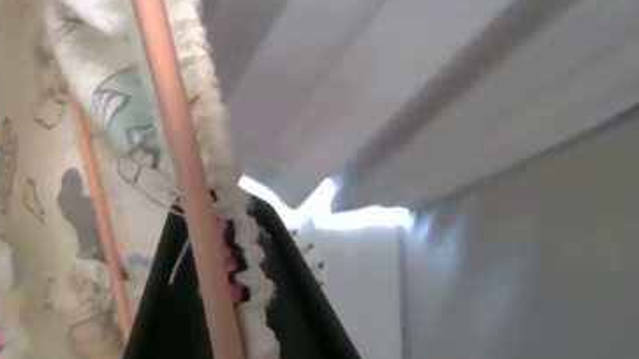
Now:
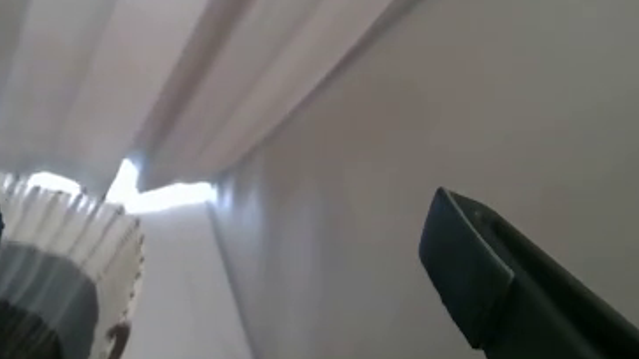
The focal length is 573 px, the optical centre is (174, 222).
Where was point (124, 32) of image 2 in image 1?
[355, 66]
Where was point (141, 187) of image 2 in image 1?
[336, 207]
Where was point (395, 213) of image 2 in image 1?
[615, 310]
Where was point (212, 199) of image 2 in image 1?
[406, 225]
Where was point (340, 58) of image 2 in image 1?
[599, 119]
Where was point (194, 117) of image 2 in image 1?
[409, 150]
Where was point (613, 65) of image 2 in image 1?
out of view
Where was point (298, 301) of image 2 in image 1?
out of view
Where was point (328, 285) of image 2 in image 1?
[511, 358]
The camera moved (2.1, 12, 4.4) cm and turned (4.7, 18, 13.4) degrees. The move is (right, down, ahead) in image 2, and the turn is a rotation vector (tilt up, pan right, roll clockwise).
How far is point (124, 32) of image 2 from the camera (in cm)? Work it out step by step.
Match in image 1: (355, 66)
Lens distortion: small
Corrected for the turn = (355, 66) rotated by (-4.7, -18, -13.4) degrees = (136, 105)
Parallax in y = 105 − 32 = 73 px
Pixels from centre = 105 − 222 = -117 px
Depth = (focal length × move down − pixels from centre × move ahead) ÷ parallax = (573 × 12 − (-117) × 4.4) ÷ 73 = (6876 − (-514.8)) ÷ 73 = 7390.8 ÷ 73 = 101.2 cm
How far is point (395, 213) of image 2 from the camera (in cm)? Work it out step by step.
Match in image 1: (615, 310)
Lens distortion: too large to triangulate
Depth by eye ≈ 118.2 cm
